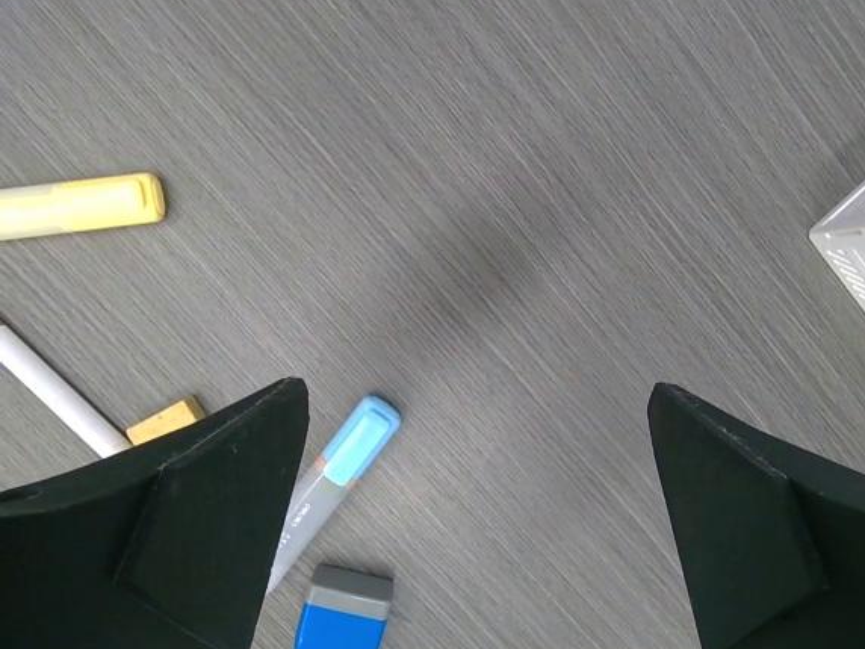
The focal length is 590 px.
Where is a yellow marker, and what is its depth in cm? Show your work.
Location: (109, 201)
Edge pixels: (77, 182), (83, 230)
Span in pixels = sqrt((83 - 77)^2 + (230 - 182)^2) = 48 px
True span: about 2.2 cm
Distance = focal length * true span / span in pixels = 590 * 2.2 / 48 = 27.0 cm
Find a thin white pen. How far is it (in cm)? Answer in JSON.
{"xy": [18, 359], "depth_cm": 28.4}
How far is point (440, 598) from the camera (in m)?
0.325
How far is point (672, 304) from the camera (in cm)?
32.6
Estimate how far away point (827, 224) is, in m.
0.322
